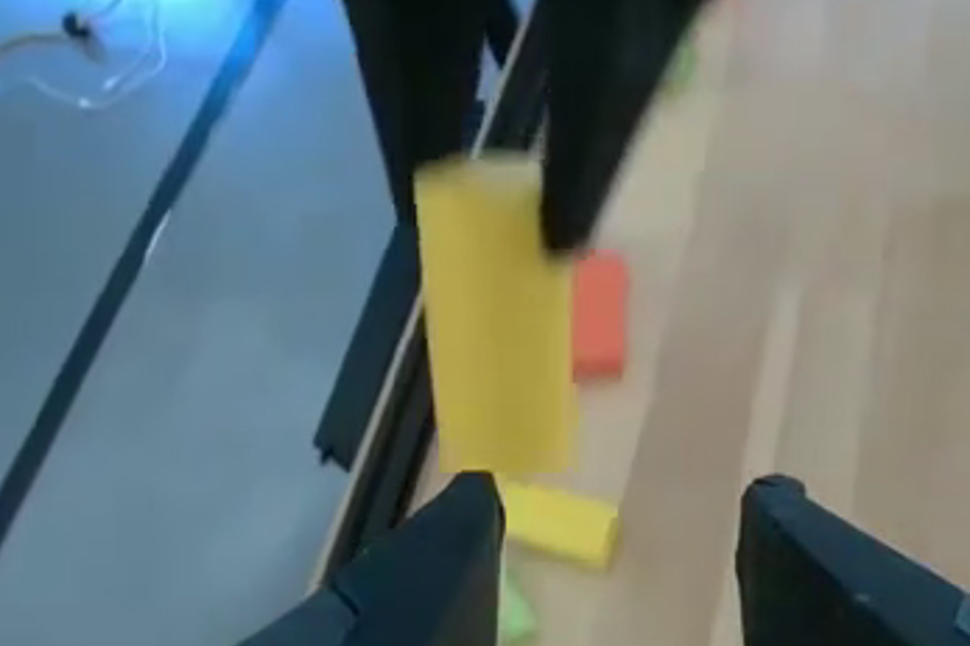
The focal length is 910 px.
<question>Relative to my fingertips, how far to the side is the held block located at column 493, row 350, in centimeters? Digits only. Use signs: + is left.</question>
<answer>1.9</answer>
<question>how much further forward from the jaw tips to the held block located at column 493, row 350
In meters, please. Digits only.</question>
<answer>0.071</answer>
